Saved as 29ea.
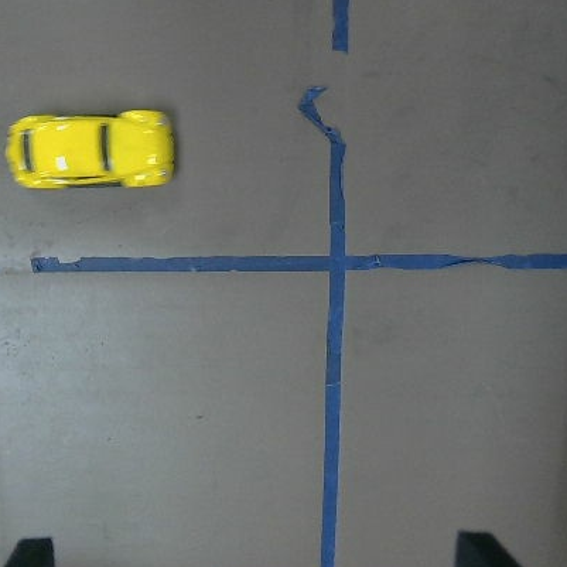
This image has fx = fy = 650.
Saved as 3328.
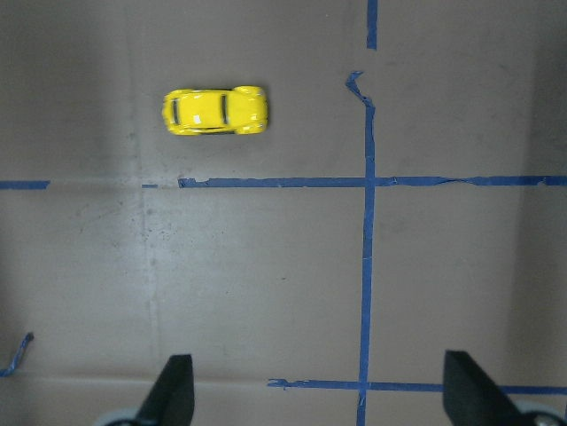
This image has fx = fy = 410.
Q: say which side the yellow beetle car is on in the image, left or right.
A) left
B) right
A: A)
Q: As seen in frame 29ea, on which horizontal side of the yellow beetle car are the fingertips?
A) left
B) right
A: B)
